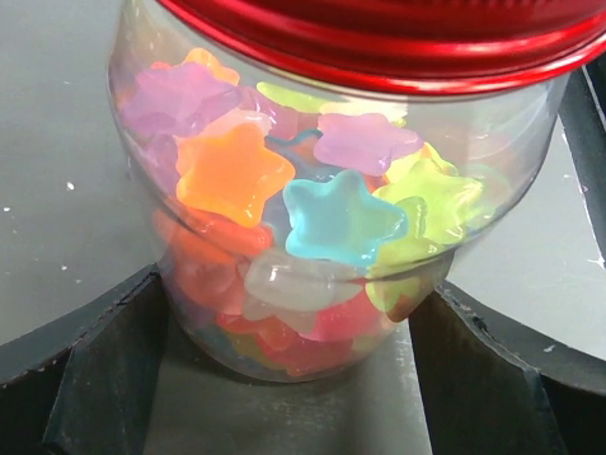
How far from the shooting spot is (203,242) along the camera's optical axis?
0.288 feet

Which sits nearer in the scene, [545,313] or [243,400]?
[243,400]

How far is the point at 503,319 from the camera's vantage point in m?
0.102

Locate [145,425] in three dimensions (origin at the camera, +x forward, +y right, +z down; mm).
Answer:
(122, -39, 49)

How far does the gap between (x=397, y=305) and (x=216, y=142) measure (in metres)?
0.058

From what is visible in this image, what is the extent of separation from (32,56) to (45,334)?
14.2 cm

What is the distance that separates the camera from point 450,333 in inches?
4.29

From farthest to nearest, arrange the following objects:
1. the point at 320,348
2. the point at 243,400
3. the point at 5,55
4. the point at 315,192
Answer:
the point at 5,55 → the point at 243,400 → the point at 320,348 → the point at 315,192

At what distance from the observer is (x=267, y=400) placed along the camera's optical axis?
142 mm

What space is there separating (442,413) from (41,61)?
18.7 cm

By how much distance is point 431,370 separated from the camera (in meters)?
0.124

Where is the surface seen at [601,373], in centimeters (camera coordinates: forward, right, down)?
(7.3, 4.3, 2.1)

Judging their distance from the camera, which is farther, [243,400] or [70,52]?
[70,52]

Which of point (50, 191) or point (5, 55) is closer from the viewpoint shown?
point (50, 191)

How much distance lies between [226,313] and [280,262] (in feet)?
0.087

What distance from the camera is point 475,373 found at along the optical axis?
3.74 inches

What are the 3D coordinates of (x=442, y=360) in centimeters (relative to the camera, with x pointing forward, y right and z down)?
(11.5, 3.2, 3.0)

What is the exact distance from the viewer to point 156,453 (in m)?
0.131

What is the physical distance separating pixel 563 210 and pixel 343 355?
0.121 meters

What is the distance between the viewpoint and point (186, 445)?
5.23 inches

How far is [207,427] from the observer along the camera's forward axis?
0.136 m

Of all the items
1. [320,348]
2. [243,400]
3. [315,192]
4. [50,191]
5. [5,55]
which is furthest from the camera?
[5,55]

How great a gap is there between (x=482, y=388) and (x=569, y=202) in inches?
5.37
